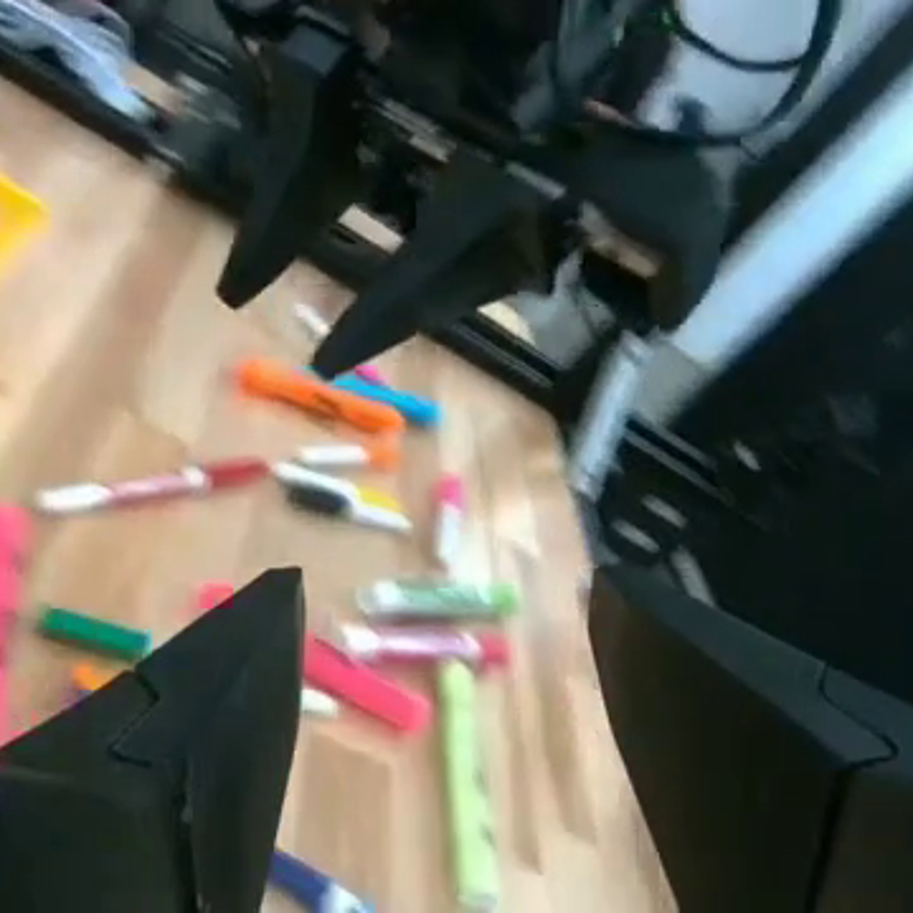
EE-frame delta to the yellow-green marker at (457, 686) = 0.029 metres right, 0.198 metres down and 0.265 metres forward.
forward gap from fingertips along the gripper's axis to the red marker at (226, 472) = 0.318 metres.
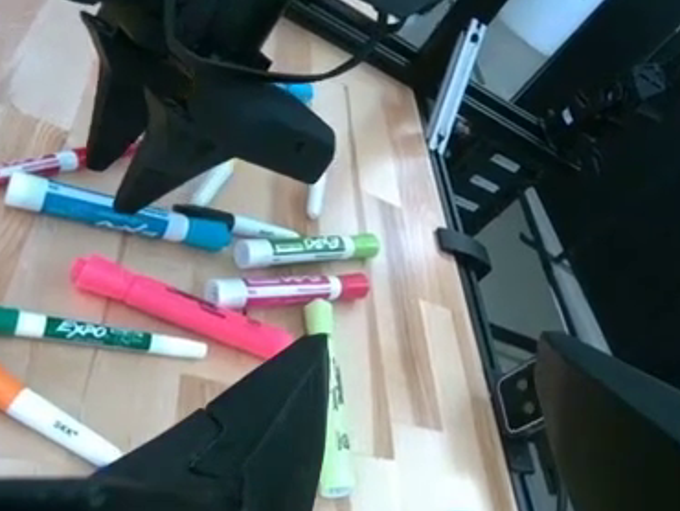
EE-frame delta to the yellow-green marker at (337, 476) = 0.035 metres left, 0.156 metres down and 0.154 metres forward.
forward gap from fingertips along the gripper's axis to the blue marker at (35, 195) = 0.200 metres.
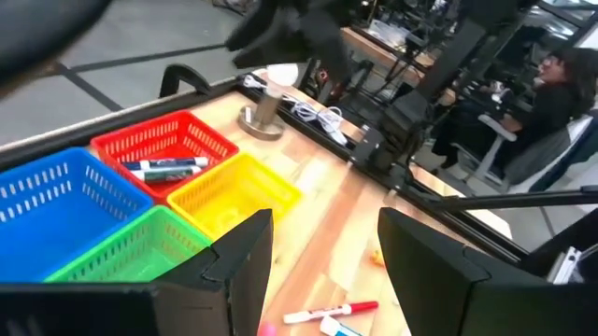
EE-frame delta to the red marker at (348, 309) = 0.048 metres right, 0.235 metres down and 0.198 metres forward.
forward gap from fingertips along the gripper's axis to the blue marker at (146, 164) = 0.285 metres.
